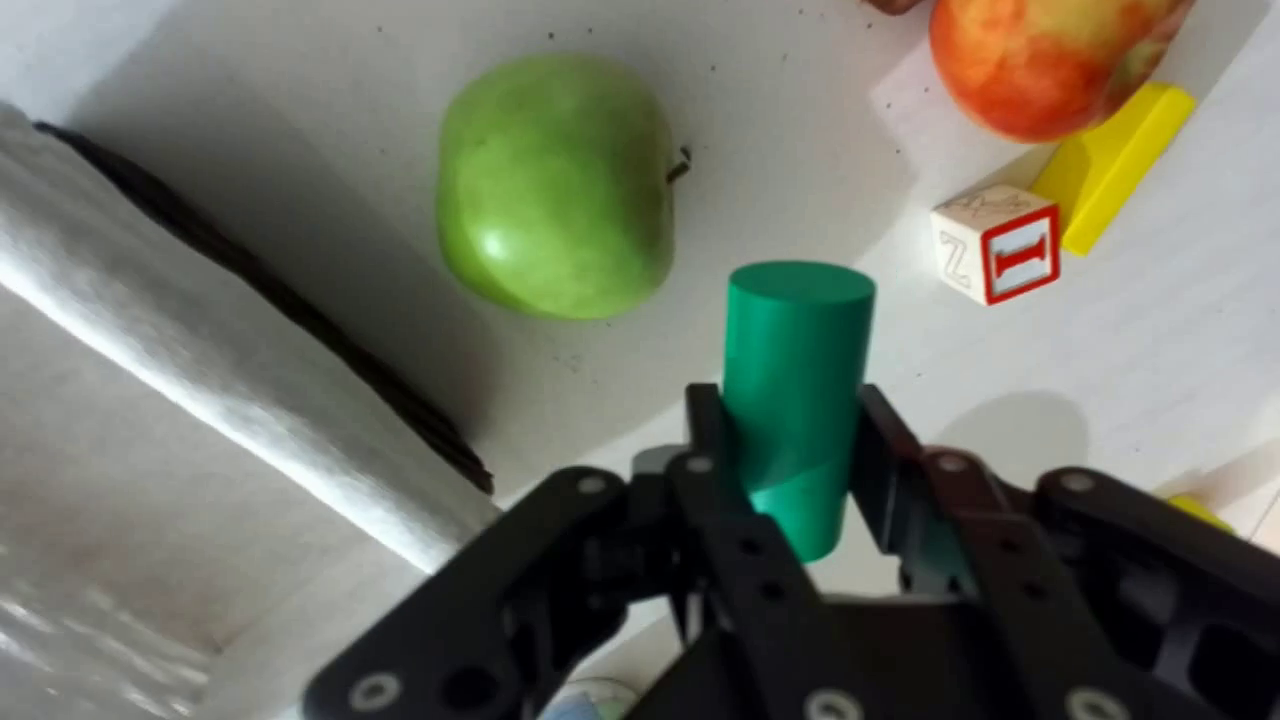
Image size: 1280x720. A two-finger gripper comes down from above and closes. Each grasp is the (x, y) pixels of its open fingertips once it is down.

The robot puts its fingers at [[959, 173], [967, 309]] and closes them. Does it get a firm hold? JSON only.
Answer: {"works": true}

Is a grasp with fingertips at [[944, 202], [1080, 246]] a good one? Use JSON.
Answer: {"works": false, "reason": "blocked"}

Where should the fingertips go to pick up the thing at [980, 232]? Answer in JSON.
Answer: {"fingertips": [[987, 136], [987, 323]]}

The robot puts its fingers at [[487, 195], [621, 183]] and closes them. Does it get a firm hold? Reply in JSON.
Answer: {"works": false, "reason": "too_narrow"}

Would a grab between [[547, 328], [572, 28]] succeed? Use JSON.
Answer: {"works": true}

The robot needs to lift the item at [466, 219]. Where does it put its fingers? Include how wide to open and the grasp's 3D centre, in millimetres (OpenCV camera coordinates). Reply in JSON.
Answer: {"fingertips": [[402, 194], [696, 184]], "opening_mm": 86, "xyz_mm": [-27, -51, 216]}

